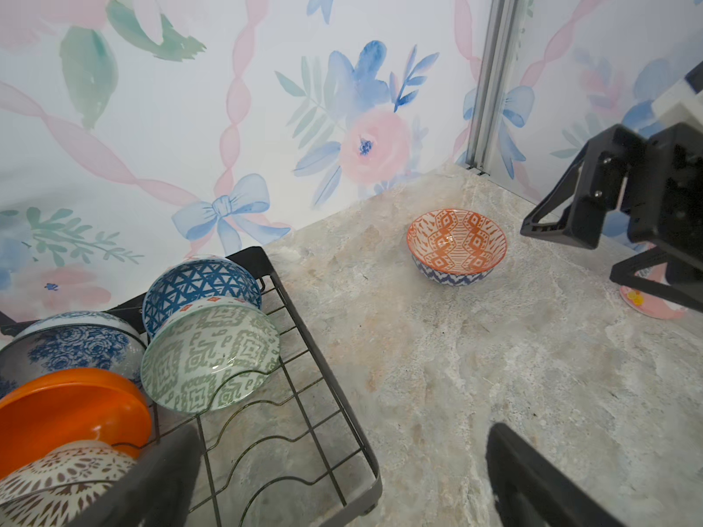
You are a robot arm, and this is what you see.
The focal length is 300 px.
Input: Looking at this image, which object is farther from the gripper's fingertips: the blue flower bowl at [65, 341] or the blue triangle bowl at [197, 284]?
(A) the blue flower bowl
(B) the blue triangle bowl
Output: A
Input: Which way does the plain orange bowl at [52, 420] have to go in the picture to reach the blue triangle bowl at [197, 284]? Up or down?
(A) up
(B) down
Output: A
Input: The blue flower bowl at [65, 341] stays where it is. Does the pale green bowl at [211, 360] need to be moved left or right to reach it?
(A) right
(B) left
Output: B
Input: In the photo, is the pale green bowl at [211, 360] right or left of the plain orange bowl at [52, 420]?
(A) left
(B) right
Output: B
